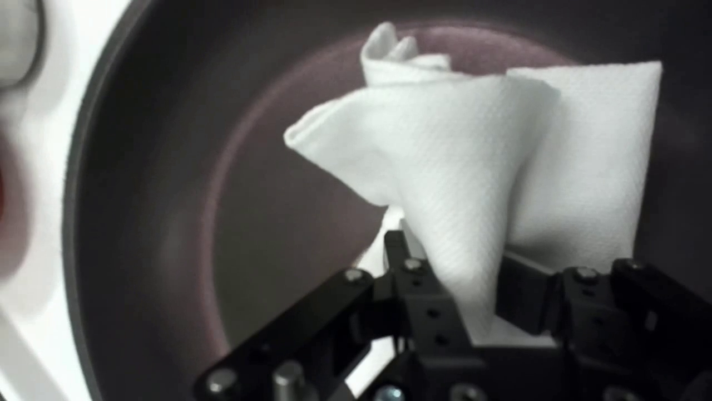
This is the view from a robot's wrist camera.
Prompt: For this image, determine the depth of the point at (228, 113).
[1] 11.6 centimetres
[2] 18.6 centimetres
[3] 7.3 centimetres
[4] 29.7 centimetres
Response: 2

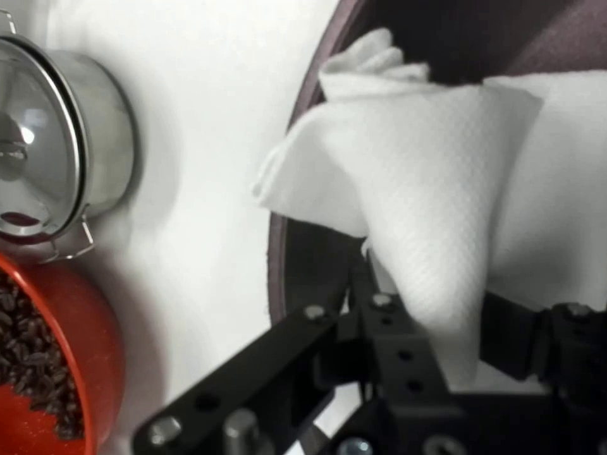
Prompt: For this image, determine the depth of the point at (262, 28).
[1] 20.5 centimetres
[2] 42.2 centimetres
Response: 1

